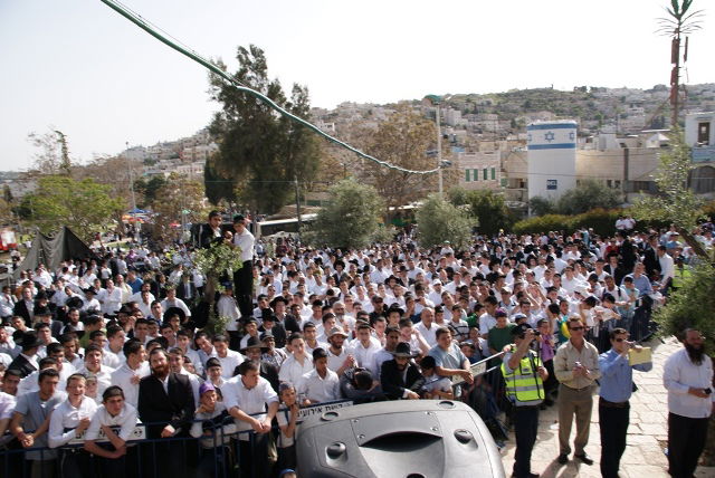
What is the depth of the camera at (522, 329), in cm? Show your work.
Opposite edges: (512, 329), (531, 329)
Physical size: about 22.7 cm
Size in the image = 531 - 512 = 19 px
Focal length: about 540 px
Depth = focal length * physical size / size in the image = 540 * 22.7 / 19 = 645.2 cm
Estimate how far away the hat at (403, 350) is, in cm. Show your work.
Opposite edges: (392, 352), (417, 354)
Physical size: about 28.0 cm
Size in the image = sqrt((417 - 392)^2 + (354 - 352)^2) = 25 px
Depth = focal length * physical size / size in the image = 540 * 28.0 / 25 = 604.8 cm
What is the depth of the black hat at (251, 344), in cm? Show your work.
Opposite edges: (241, 347), (261, 347)
Physical size: about 22.3 cm
Size in the image = 261 - 241 = 20 px
Depth = focal length * physical size / size in the image = 540 * 22.3 / 20 = 602.1 cm
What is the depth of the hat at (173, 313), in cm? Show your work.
Opposite edges: (163, 316), (186, 316)
Physical size: about 35.2 cm
Size in the image = 186 - 163 = 23 px
Depth = focal length * physical size / size in the image = 540 * 35.2 / 23 = 826.4 cm
